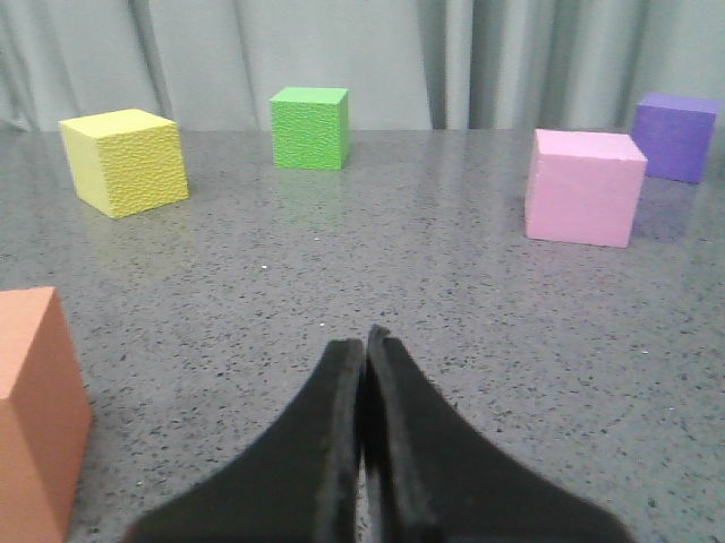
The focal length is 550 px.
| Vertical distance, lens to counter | 16 cm |
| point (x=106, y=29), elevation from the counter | 10 cm |
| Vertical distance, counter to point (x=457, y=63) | 7 cm |
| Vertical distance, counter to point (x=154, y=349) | 0 cm |
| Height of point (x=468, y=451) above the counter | 11 cm |
